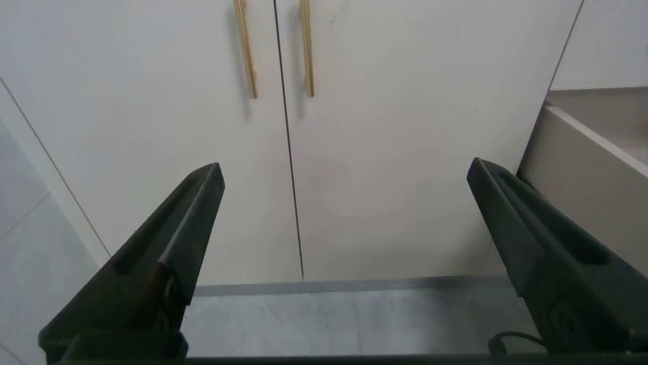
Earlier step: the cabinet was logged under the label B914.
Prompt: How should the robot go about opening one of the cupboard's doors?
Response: Grip its vertical handle firmly and pull slowly outward, keeping clear of the part jutting out on the right.

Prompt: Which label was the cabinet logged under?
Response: B914

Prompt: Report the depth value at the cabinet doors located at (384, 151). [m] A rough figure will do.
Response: Roughly 0.56 m from the viewpoint.

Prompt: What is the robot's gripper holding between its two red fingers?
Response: The fingers are black, and they hold nothing.

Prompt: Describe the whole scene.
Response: Two black gripper fingers are open in front of a pair of pale cabinet doors with slim, gold-coloured vertical handles. Grey flooring runs below and to the left, and an open drawer or similar pale compartment juts out on the right. A short piece of dark cable is visible near the right finger.

